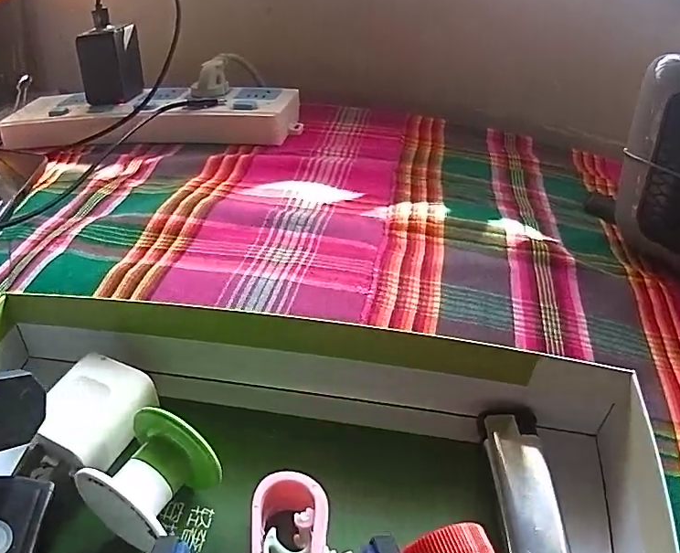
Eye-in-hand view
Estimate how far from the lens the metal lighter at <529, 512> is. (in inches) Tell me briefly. 6.2 inches or so.
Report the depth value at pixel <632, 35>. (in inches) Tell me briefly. About 17.0 inches.
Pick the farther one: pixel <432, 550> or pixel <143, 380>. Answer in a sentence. It would be pixel <143, 380>.
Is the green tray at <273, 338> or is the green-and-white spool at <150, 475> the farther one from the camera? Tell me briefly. Probably the green tray.
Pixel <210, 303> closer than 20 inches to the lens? yep
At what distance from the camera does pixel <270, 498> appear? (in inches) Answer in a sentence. Pixel <270, 498> sits about 5.9 inches away.
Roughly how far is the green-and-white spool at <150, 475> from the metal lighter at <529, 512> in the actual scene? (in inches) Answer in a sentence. I'd say 4.6 inches.
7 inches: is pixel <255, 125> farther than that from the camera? yep
